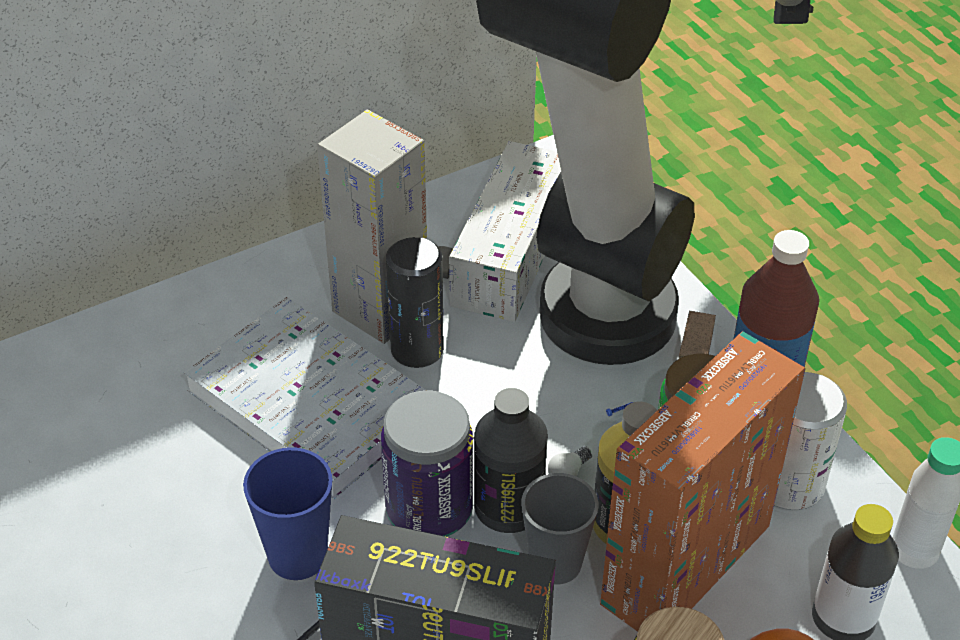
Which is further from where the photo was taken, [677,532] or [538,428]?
[538,428]

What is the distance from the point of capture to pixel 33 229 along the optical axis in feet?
5.151

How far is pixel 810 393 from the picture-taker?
52.98 inches

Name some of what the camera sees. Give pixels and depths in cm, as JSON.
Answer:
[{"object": "box", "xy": [699, 481], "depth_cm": 117.7}, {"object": "bottle", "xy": [507, 459], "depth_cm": 131.8}]

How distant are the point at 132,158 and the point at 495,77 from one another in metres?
0.435

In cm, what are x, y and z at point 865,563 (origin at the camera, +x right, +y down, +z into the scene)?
(30.9, 19.5, 123.9)

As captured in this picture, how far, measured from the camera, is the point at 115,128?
154.3cm

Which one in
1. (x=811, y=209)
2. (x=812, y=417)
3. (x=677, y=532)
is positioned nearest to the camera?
(x=677, y=532)

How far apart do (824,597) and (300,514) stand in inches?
17.42

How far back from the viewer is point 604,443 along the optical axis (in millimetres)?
1321

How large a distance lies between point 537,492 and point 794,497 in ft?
0.794

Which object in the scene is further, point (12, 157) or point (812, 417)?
point (12, 157)

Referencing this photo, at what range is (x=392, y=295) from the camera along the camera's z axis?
146.6cm

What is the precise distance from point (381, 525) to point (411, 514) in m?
0.223

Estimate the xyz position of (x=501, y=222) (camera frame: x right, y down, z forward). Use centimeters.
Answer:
(2.2, -9.9, 157.3)

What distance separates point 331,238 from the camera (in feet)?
4.930

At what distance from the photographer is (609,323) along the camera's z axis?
1525mm

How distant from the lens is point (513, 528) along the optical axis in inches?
54.54
